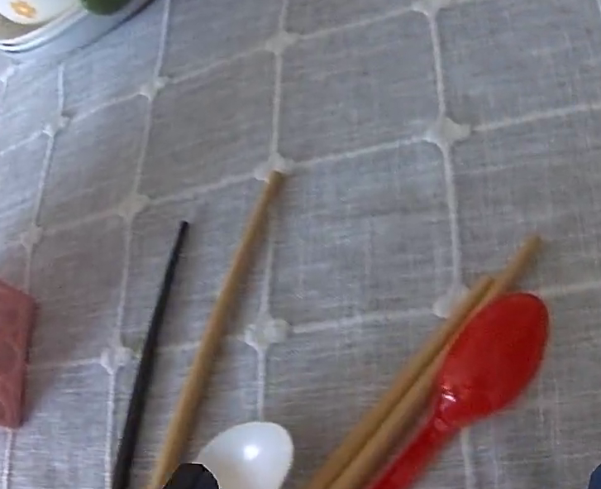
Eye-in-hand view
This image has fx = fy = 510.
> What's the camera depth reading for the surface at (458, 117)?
8.7 inches
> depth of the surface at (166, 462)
8.3 inches
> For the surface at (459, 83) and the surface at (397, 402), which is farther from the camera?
the surface at (459, 83)
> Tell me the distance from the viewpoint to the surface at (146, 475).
8.6 inches
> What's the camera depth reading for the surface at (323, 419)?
7.7 inches
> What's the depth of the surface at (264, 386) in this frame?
8.3 inches
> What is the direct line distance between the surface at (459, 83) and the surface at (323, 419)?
5.5 inches
